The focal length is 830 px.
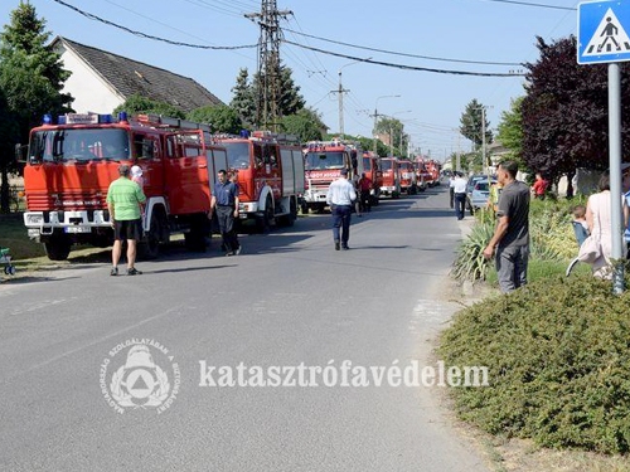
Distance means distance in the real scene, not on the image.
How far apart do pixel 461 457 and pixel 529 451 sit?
422 mm

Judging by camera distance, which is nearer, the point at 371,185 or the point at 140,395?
the point at 140,395

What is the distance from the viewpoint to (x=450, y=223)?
2799 cm

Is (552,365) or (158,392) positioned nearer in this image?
(552,365)

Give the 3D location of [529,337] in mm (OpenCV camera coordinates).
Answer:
(1545, 734, 5985)

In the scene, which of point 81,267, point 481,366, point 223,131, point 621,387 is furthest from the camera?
point 223,131

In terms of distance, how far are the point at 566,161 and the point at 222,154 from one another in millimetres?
12058

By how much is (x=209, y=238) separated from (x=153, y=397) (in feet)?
49.6

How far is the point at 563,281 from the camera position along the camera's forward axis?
7251mm

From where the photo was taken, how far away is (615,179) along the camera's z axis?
21.8 ft

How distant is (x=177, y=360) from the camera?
7593 mm

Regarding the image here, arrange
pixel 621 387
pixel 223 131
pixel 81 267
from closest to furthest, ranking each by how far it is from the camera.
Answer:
pixel 621 387, pixel 81 267, pixel 223 131

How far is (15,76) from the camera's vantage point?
30.1 meters

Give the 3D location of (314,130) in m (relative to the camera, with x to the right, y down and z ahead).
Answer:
(-0.05, -7.27, 56.82)

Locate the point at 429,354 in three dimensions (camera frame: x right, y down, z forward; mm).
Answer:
(1109, 1152, 8070)

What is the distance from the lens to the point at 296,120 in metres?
56.0

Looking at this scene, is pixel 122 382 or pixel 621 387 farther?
pixel 122 382

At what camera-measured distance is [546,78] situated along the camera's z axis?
88.4 feet

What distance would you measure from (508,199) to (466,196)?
23.3m

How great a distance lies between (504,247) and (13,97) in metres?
25.5

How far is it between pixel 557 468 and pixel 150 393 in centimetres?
324

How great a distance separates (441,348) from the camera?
25.1 feet

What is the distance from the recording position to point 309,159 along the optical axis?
35.1 metres
